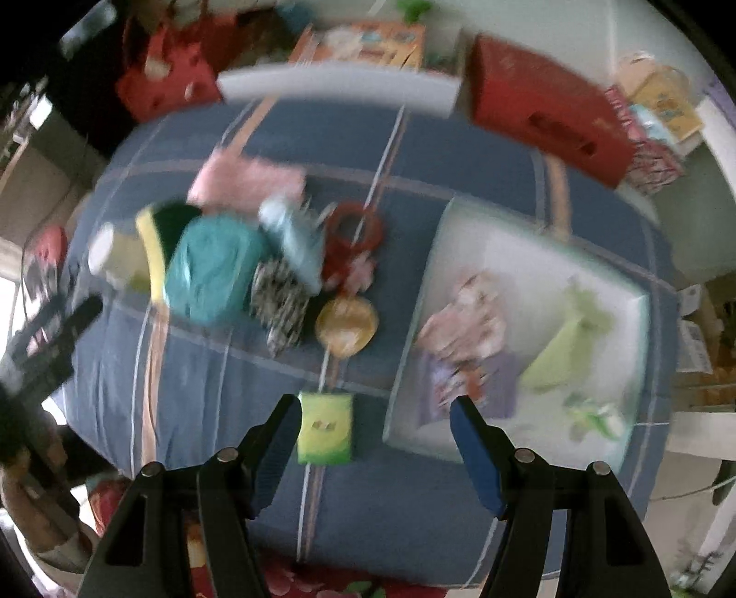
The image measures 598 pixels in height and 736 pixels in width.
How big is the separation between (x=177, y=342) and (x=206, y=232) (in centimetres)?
14.5

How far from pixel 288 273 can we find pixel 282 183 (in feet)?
0.421

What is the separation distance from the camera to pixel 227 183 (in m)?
0.248

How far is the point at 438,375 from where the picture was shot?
8.88 inches

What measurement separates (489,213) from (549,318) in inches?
5.04

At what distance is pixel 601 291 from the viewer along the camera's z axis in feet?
0.865

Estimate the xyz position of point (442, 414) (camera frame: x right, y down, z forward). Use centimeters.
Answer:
(5.8, 7.5, 22.4)

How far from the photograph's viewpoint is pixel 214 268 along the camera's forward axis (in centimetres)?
18.6

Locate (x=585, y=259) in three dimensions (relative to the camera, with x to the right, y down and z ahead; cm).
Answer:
(24.1, -7.3, 24.7)

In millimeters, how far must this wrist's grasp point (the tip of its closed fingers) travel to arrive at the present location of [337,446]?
123

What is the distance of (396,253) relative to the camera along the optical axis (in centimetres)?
27.4

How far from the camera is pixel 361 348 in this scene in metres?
0.244

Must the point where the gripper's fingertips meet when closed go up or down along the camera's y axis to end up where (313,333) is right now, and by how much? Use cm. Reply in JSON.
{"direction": "up", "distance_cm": 2.8}

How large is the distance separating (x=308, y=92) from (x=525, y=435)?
1.822 feet

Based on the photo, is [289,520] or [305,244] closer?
[305,244]

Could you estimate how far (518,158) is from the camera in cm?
29.9

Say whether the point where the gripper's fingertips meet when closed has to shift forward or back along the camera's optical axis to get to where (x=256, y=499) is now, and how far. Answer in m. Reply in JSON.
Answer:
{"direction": "back", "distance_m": 0.065}

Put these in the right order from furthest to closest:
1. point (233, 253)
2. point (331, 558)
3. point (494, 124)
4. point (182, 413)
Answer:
point (494, 124), point (182, 413), point (331, 558), point (233, 253)

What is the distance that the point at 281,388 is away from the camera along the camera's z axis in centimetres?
25.6

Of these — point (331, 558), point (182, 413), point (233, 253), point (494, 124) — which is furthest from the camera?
point (494, 124)

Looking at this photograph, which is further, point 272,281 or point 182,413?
point 182,413

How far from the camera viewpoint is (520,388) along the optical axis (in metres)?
0.252

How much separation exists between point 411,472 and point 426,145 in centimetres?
37.1

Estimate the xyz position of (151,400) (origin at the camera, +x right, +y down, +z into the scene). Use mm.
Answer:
(-264, 91, 252)

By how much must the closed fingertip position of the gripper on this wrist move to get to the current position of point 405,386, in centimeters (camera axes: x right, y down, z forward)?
(2.8, 2.0, 12.5)
